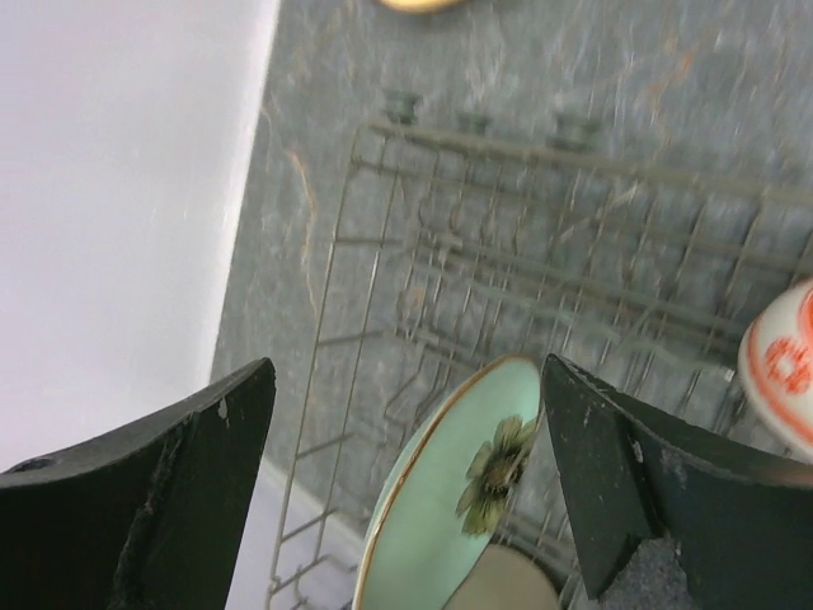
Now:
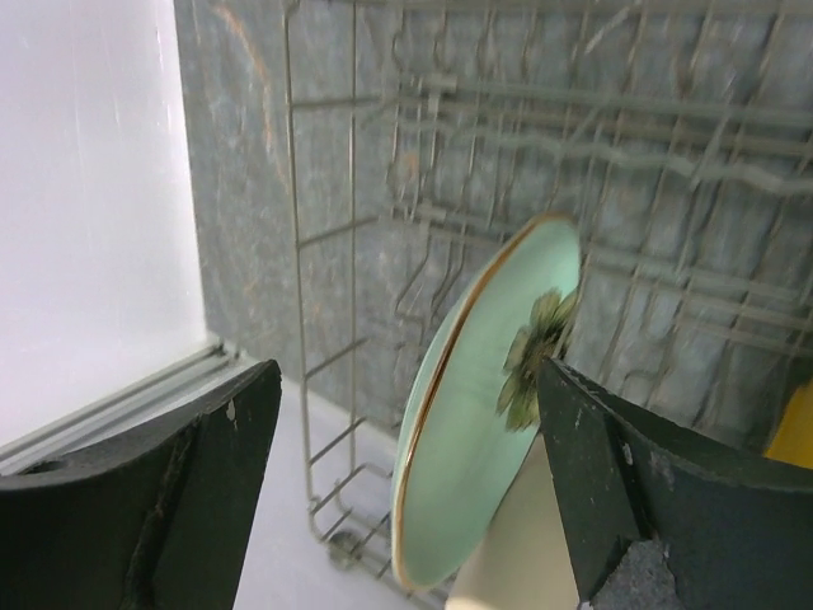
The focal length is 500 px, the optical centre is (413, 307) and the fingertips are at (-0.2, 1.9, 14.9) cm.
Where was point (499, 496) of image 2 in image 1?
[448, 594]
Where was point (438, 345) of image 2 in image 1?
[419, 436]
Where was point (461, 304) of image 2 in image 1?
[438, 409]
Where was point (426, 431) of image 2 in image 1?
[394, 511]
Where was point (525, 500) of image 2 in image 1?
[469, 603]
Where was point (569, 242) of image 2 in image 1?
[532, 379]
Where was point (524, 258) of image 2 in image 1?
[492, 384]
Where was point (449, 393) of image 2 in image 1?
[415, 488]
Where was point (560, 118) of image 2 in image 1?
[537, 284]
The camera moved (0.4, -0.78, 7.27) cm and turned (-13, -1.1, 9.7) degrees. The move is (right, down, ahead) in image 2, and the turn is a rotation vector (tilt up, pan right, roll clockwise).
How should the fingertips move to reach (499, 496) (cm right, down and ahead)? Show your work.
In image 1: (448, 594)
Lens distortion: small
With the camera's turn undone = (448, 594) rotated by (13, 1.1, -9.7) degrees = (489, 450)
Disparity in y = 450 - 496 = -46 px
Pixels from centre = 450 - 307 = 143 px
Depth = (focal length * move down - pixels from centre * move ahead) / disparity = (500 * (-0.78) - 143 * 7.27) / (-46) = (-390 - 1039.61) / (-46) = -1429.61 / (-46) = 31.1 cm
Right of the camera: about 5.4 cm
Down from the camera: about 11.9 cm
From the fingertips = (right, down, depth) - fingertips = (5.4, 11.9, 31.1) - (-0.2, 1.9, 14.9) = (5.6, 10.0, 16.2) cm
Between the fingers? no
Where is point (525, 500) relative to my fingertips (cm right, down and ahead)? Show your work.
In image 1: (469, 603)
Lens distortion: small
With the camera's turn undone = (469, 603) rotated by (13, 1.1, -9.7) degrees = (509, 454)
Disparity in y = 454 - 500 = -46 px
Pixels from centre = 454 - 307 = 147 px
Depth = (focal length * move down - pixels from centre * move ahead) / disparity = (500 * (-0.78) - 147 * 7.27) / (-46) = (-390 - 1068.69) / (-46) = -1458.69 / (-46) = 31.7 cm
Right of the camera = (x - centre x) * depth / focal length = (525 - 413) * 31.7 / 500 = 7.1 cm
Down from the camera = (y - centre y) * depth / focal length = (500 - 307) * 31.7 / 500 = 12.2 cm
From the fingertips = (right, down, depth) - fingertips = (7.1, 12.2, 31.7) - (-0.2, 1.9, 14.9) = (7.3, 10.3, 16.8) cm
Between the fingers? no
